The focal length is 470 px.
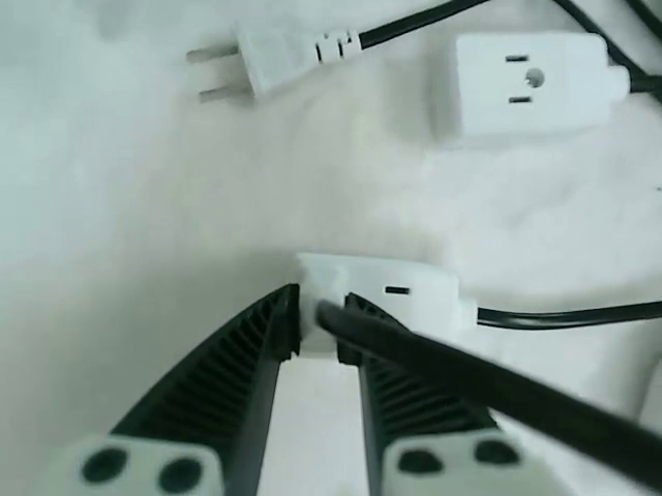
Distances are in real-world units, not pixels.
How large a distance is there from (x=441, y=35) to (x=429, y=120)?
28 millimetres

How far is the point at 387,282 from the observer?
0.13 m

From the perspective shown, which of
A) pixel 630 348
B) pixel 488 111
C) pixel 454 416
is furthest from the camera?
pixel 630 348

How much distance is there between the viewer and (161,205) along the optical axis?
14.2 centimetres

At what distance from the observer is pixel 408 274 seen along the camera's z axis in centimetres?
13.3

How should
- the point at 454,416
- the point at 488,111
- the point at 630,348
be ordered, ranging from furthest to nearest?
1. the point at 630,348
2. the point at 488,111
3. the point at 454,416

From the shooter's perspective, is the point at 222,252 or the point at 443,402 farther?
the point at 222,252

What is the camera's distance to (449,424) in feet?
0.28

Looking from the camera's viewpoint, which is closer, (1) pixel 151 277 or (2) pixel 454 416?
(2) pixel 454 416

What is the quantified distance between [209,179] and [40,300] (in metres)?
0.06

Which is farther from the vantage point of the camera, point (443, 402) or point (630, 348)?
point (630, 348)

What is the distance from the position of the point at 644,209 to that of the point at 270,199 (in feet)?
0.40

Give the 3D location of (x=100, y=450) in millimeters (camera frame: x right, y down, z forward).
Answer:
(-38, 32, 73)

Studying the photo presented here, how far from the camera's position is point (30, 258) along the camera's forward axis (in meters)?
0.14

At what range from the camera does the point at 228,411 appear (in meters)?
0.09

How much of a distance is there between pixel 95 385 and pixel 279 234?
0.231 feet

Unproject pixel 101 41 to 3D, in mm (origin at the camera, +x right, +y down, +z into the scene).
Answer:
(-73, -64, 144)

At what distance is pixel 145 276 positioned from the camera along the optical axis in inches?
5.55

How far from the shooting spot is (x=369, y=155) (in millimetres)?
147

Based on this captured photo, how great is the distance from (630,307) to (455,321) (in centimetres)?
6.0

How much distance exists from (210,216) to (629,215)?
5.26 inches

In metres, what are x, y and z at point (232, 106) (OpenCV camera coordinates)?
(-0.034, -0.044, 0.145)

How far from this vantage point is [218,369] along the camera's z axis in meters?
0.10
